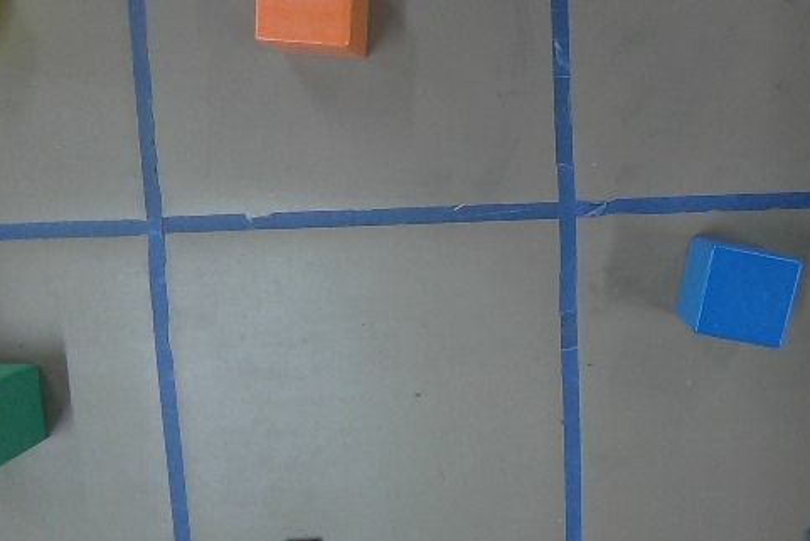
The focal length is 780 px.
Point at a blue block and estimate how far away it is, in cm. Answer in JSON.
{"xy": [738, 290], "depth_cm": 41.6}
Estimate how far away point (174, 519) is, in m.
0.490
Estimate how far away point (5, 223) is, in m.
0.467
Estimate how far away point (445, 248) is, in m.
0.466
